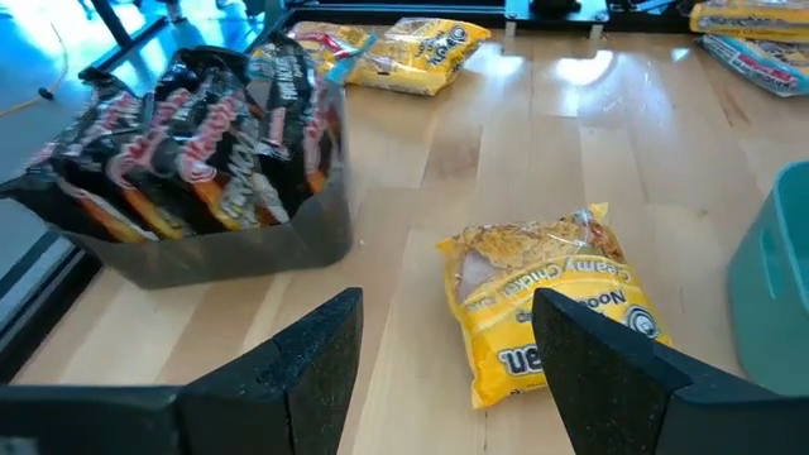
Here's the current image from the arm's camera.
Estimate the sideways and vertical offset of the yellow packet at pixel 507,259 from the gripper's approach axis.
Move 5 cm to the right and 5 cm down.
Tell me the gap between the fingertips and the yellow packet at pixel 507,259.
Around 16 cm, I'd say.
